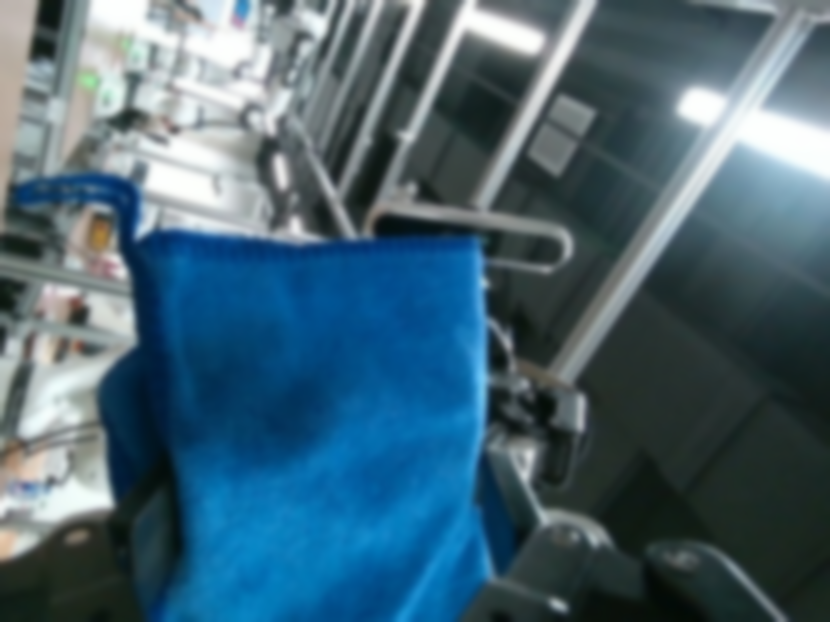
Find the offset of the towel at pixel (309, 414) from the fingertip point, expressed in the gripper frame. Left by 0.6 cm, up by 2.7 cm, back by 1.4 cm
